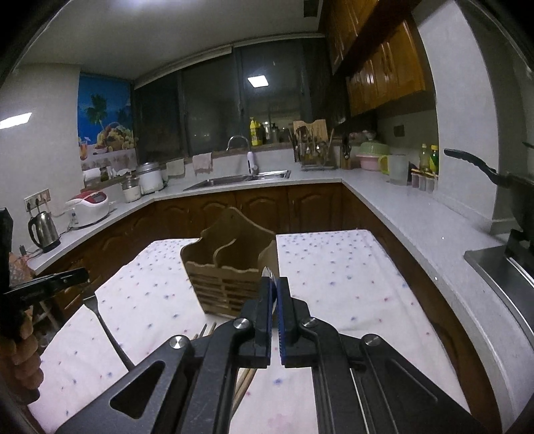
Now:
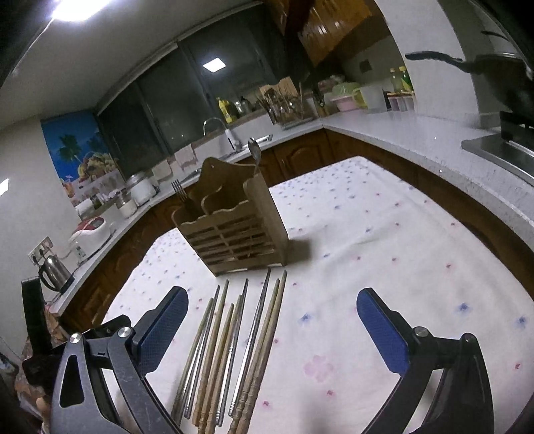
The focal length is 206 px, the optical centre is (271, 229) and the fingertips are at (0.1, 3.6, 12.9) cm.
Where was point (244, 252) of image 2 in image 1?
[238, 306]
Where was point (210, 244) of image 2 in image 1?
[209, 289]
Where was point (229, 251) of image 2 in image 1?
[225, 300]
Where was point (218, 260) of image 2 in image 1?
[211, 302]
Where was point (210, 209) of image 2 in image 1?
[220, 262]
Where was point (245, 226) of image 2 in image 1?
[248, 288]
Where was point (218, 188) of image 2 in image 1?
[232, 241]
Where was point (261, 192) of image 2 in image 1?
[271, 261]
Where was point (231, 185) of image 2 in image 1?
[246, 241]
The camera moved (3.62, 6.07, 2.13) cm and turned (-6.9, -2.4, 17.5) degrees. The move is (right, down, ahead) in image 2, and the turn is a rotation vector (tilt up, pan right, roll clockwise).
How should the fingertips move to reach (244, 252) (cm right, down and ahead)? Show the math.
Match in image 1: (238, 306)
Lens distortion: too large to triangulate
Estimated depth ≈ 31.3 cm
Right of the camera = (x - centre x) × depth / focal length = (244 - 271) × 31.3 / 206 = -4.1 cm
Down from the camera = (y - centre y) × depth / focal length = (252 - 229) × 31.3 / 206 = 3.5 cm
Offset = (right, down, depth) - fingertips = (-4.1, 3.5, 31.3) - (0.1, 3.6, 12.9) = (-4.2, -0.1, 18.4) cm
Would the fingertips close on that exact spot? no
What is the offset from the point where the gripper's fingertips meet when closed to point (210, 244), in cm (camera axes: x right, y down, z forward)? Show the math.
Match in image 1: (209, 289)
Lens distortion: too large to triangulate
Estimated depth ≈ 31.8 cm
Right of the camera ≈ -9.7 cm
Down from the camera ≈ 2.5 cm
Offset = (right, down, depth) - fingertips = (-9.7, 2.5, 31.8) - (0.1, 3.6, 12.9) = (-9.8, -1.1, 18.9) cm
Would the fingertips close on that exact spot? no
